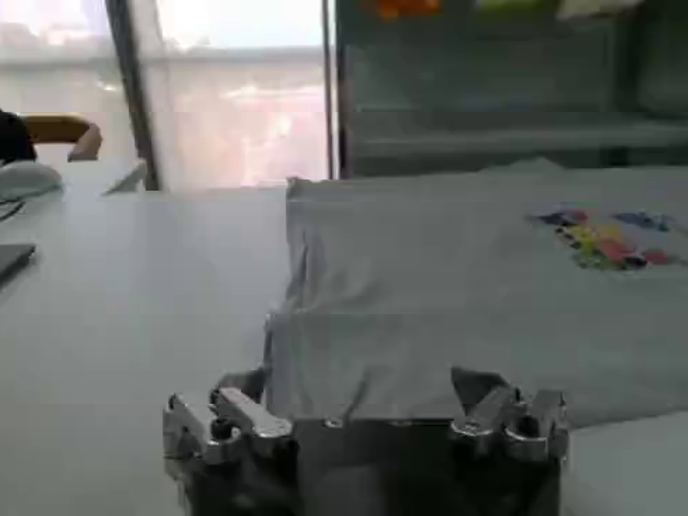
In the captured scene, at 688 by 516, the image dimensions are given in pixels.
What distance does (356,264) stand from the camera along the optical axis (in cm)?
41.3

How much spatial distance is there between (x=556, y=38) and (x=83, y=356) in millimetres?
1589

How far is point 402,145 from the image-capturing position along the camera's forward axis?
3.761 ft

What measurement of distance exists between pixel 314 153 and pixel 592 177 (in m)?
1.224

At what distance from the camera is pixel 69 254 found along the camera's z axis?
1.475 feet

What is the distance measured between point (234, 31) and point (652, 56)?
1310mm

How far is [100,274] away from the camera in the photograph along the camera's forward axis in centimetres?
41.0

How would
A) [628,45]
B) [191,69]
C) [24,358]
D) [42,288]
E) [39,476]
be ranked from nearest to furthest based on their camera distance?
[39,476] < [24,358] < [42,288] < [628,45] < [191,69]

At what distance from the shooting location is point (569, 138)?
3.851 feet

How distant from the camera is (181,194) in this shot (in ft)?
2.019

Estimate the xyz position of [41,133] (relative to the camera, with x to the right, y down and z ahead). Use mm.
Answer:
(-1029, -421, 1538)

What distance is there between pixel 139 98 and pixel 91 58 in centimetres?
20.5

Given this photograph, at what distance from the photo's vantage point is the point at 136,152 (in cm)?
172.3

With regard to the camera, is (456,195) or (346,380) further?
(456,195)

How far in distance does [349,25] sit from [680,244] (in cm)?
118.9

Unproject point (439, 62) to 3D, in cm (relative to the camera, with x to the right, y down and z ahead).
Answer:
(29.3, -60.3, 143.7)

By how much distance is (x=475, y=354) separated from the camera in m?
0.294

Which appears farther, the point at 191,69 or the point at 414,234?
the point at 191,69

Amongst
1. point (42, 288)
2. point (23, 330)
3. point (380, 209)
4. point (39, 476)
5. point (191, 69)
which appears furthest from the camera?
point (191, 69)

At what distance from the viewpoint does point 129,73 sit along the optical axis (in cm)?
160.6

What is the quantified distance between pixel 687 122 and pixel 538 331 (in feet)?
4.211

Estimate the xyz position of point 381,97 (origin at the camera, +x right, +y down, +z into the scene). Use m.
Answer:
(0.119, -0.506, 1.468)

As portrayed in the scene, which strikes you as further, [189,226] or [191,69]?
[191,69]
